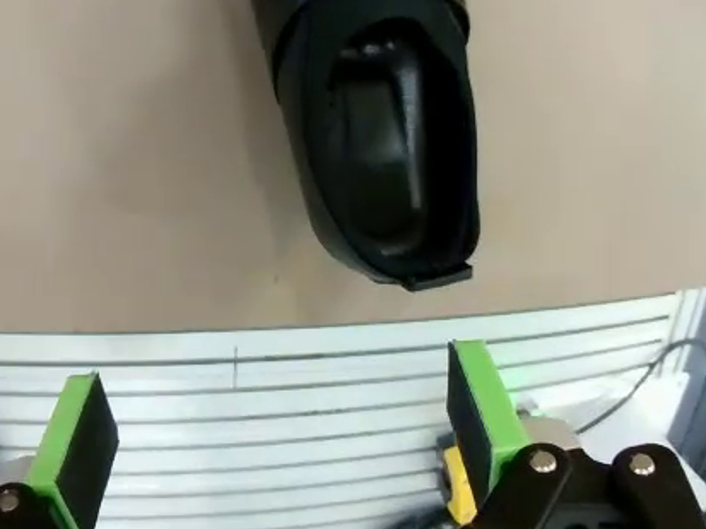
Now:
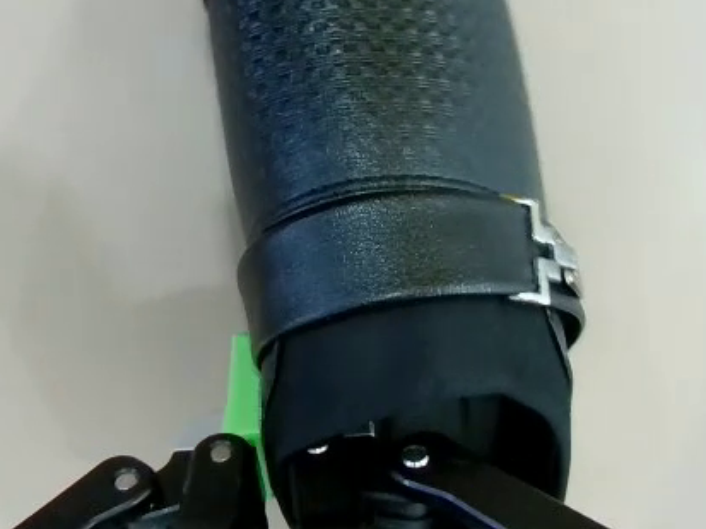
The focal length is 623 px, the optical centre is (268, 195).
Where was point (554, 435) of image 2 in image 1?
[452, 70]
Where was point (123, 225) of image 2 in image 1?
[145, 16]
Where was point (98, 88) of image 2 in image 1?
out of view
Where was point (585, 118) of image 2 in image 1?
out of view
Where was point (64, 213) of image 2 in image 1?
[100, 11]
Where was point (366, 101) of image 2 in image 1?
out of view
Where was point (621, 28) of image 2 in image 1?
out of view
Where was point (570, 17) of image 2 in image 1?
out of view
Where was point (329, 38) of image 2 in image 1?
out of view
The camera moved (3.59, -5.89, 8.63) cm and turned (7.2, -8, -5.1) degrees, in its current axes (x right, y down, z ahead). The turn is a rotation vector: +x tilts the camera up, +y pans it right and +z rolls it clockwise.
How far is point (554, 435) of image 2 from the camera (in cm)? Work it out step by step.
Match in image 1: (452, 70)
Lens distortion: too large to triangulate
Estimated depth ≈ 11.0 cm
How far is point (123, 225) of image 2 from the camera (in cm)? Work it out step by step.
Match in image 1: (145, 16)
Lens distortion: too large to triangulate
Estimated depth ≈ 19.8 cm
